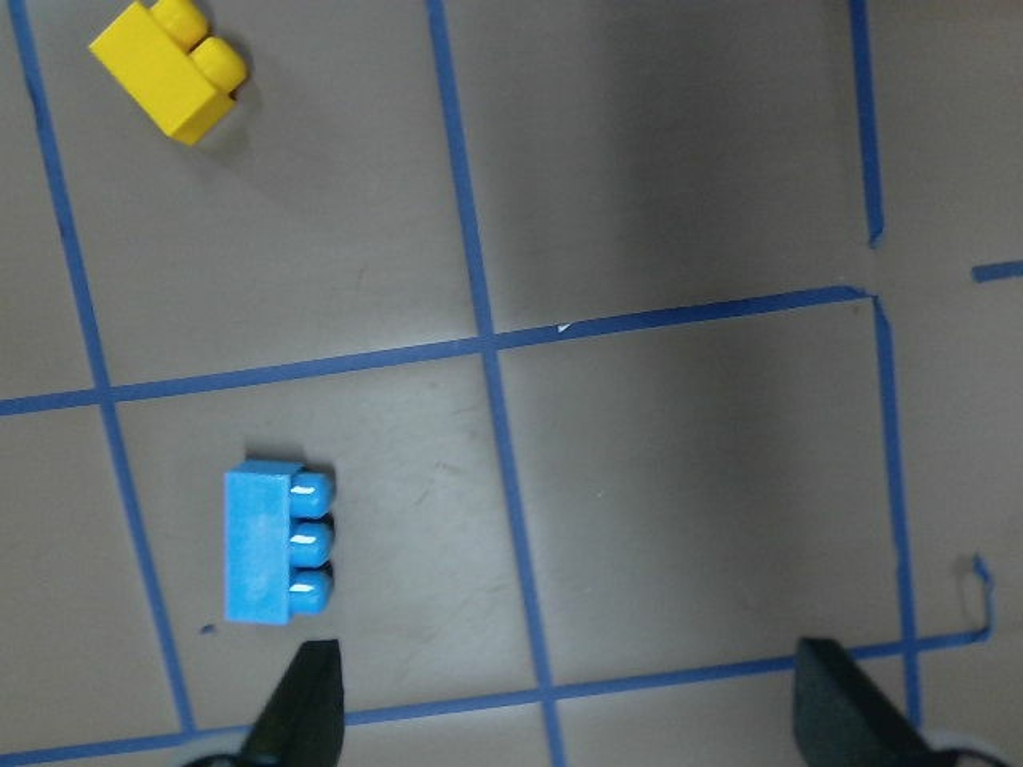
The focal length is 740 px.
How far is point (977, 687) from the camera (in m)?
0.490
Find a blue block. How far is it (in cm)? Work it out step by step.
Pixel: (275, 502)
Edges: (279, 462), (279, 623)
Size in the image = 623 - 462 = 161 px
Real size: about 9.8 cm
Distance = focal length * real size / size in the image = 740 * 9.8 / 161 = 45.0 cm
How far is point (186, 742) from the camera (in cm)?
49.8
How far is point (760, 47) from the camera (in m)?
0.430
